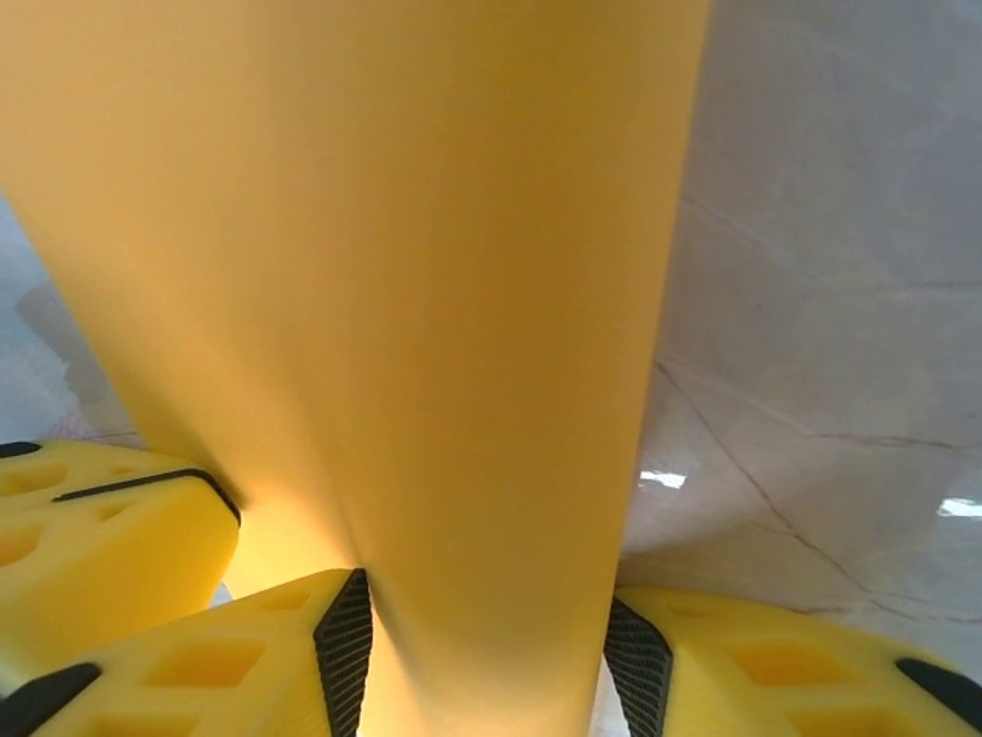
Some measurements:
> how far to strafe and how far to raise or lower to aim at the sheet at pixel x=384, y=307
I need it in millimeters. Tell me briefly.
Move 12 mm left and 50 mm up to align with the sheet at pixel x=384, y=307.
